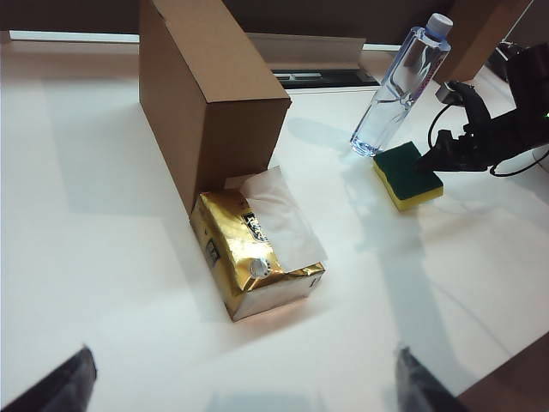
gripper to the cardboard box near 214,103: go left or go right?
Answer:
Left
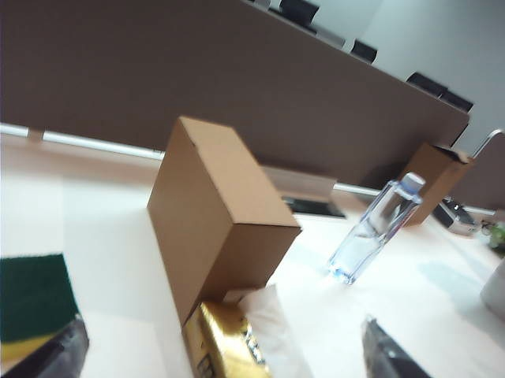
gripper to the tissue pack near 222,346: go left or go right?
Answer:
Left
